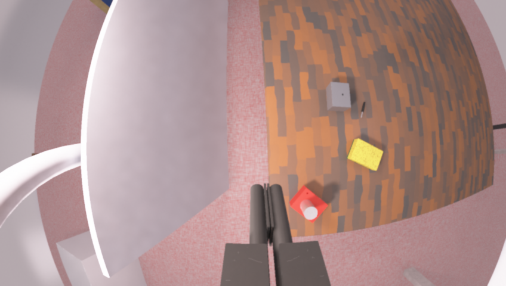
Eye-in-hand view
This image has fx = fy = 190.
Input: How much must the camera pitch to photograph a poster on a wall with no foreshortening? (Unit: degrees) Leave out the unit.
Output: 83
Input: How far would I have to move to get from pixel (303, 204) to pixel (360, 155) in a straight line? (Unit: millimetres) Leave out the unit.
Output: 199
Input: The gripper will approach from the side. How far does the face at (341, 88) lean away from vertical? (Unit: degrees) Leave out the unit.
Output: 90
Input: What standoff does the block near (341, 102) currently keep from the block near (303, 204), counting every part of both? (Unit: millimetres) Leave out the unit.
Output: 211
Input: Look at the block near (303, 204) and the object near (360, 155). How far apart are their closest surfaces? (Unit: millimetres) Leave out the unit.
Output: 130
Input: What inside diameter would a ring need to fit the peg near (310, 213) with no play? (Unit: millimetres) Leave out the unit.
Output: 30
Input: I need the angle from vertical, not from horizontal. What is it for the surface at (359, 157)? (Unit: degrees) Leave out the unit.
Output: 90
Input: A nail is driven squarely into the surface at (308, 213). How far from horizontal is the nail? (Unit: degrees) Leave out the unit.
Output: 90
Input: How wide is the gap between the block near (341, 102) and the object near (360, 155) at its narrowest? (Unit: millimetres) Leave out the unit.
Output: 82
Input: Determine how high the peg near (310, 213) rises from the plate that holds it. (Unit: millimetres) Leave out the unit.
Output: 64
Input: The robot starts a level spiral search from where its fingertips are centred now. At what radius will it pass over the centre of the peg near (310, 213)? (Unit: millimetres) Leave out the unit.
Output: 134
